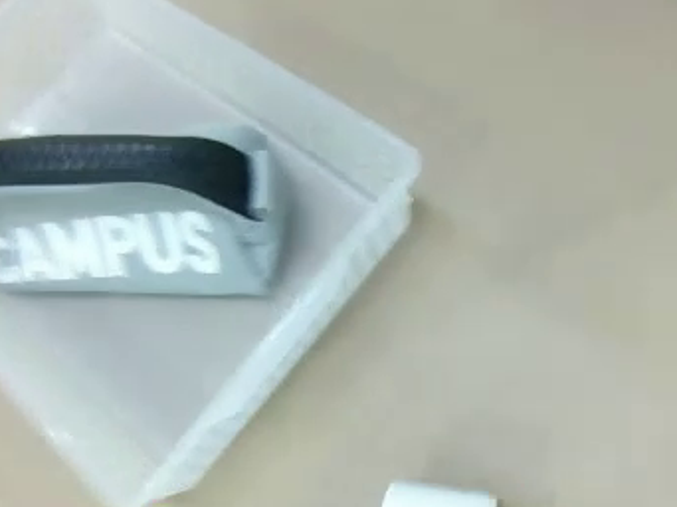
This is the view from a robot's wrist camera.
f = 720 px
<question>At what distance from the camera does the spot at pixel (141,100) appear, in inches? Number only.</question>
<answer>17.9</answer>
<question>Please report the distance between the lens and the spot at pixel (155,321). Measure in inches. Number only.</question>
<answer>15.9</answer>
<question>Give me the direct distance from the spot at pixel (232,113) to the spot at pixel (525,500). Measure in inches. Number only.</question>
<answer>11.0</answer>
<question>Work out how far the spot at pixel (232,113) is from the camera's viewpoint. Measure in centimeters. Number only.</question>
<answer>43.4</answer>
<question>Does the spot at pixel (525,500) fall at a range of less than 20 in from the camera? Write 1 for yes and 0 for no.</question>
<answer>1</answer>
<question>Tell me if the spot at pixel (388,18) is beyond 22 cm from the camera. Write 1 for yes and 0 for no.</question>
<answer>1</answer>
